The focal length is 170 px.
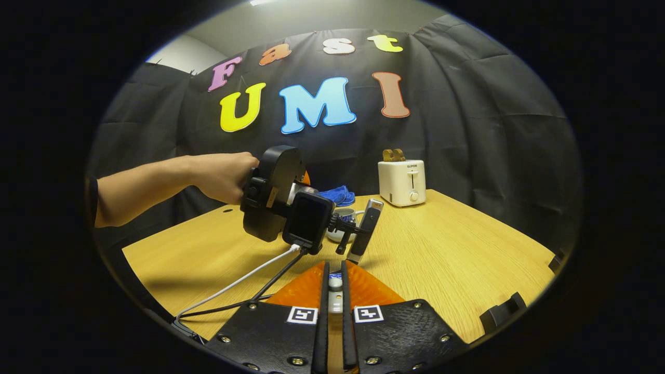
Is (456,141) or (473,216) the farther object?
(456,141)

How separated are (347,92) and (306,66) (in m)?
0.312

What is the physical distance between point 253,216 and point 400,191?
0.453 metres

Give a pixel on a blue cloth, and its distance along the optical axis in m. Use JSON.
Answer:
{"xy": [337, 195], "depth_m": 0.664}

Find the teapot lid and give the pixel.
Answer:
(335,283)

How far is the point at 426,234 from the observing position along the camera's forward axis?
0.308 metres

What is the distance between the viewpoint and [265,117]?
27.27 inches

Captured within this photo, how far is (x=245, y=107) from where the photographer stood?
0.679 meters

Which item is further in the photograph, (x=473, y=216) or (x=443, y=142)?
(x=443, y=142)

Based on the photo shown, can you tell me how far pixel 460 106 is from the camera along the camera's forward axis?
53.7 cm

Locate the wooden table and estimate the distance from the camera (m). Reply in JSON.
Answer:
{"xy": [441, 250], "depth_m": 0.234}

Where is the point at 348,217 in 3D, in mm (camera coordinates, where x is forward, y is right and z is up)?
(335, 30, -61)

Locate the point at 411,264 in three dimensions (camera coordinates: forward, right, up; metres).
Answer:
(0.218, 0.123, -0.132)

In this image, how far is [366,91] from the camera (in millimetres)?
652

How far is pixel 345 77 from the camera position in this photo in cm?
64.0

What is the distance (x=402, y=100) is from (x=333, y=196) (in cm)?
63.4

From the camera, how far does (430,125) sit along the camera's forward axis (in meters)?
0.662

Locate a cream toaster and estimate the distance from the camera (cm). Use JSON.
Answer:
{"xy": [401, 182], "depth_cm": 49.4}

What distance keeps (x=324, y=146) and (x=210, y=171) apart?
605 mm

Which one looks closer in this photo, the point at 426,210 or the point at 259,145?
the point at 426,210

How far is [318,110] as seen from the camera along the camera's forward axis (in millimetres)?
682
